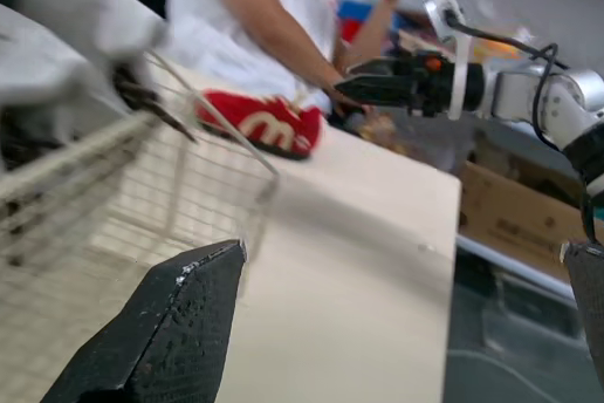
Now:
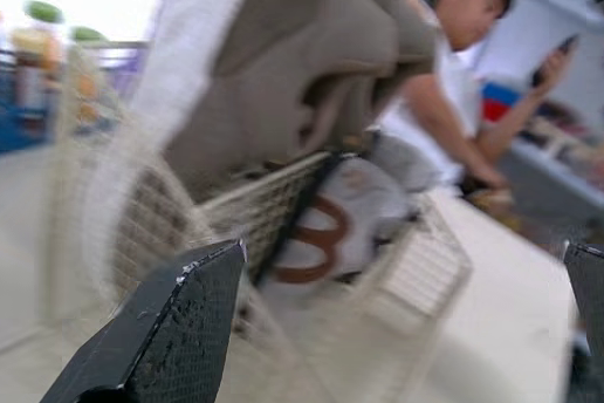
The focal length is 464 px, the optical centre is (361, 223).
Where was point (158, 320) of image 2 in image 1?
on the gripper
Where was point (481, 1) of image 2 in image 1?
out of view
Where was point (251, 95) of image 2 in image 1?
out of view
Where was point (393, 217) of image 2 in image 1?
[48, 84]
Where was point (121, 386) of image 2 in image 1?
on the gripper
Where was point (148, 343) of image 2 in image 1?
on the gripper
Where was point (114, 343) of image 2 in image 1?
on the gripper
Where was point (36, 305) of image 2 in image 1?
out of view
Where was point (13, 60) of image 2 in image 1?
out of view
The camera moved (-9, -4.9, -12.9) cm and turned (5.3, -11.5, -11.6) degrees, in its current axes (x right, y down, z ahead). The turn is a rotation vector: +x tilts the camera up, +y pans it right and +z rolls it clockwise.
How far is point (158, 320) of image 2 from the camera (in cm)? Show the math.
Same point in image 1: it moves with the camera, so can't triangulate
Depth by eye ≈ 6.4 cm
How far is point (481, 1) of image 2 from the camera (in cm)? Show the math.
Same point in image 1: out of view, so can't triangulate
Depth by eye ≈ 114.6 cm
